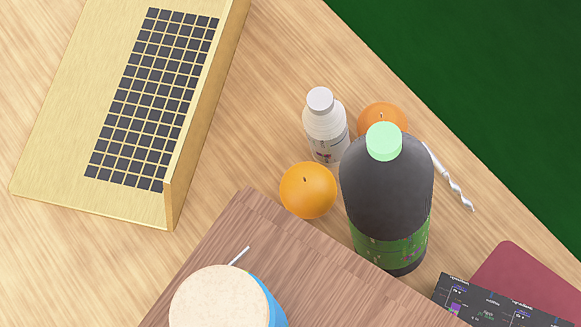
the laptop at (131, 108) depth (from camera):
102.2cm
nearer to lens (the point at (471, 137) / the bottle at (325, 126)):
the bottle at (325, 126)
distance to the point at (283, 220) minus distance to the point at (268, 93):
-38.6cm
